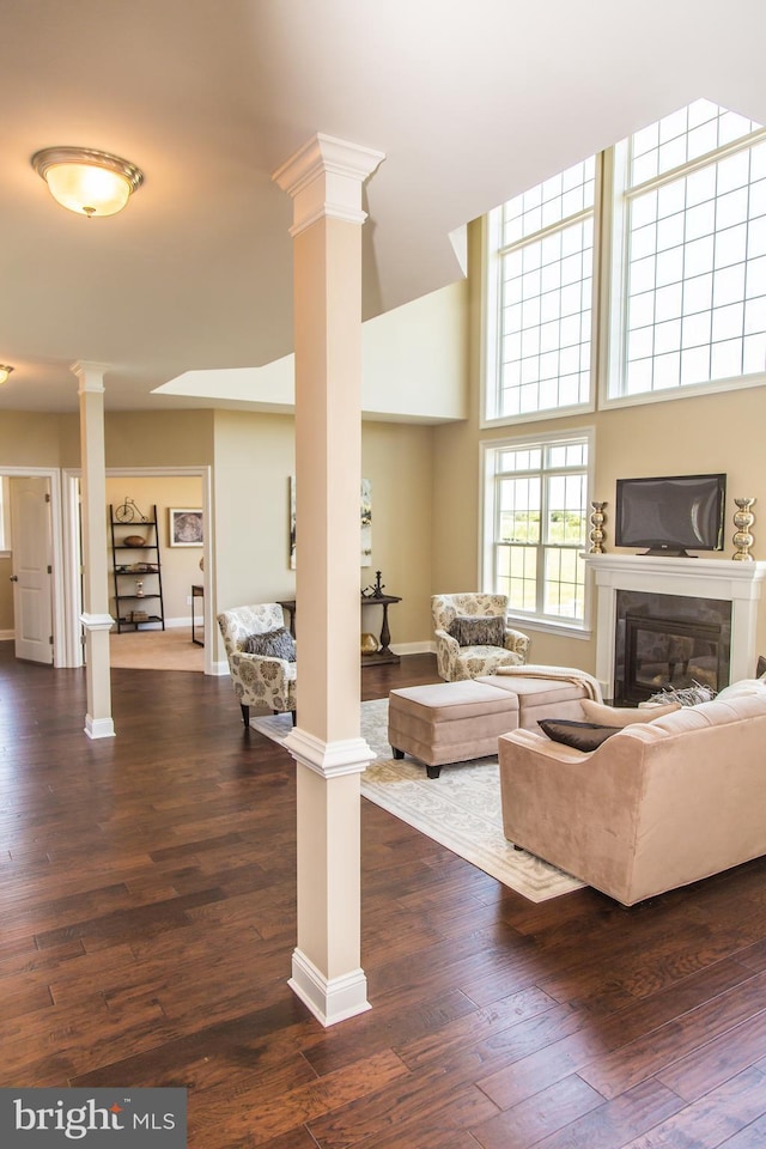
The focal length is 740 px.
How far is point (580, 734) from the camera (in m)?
3.277
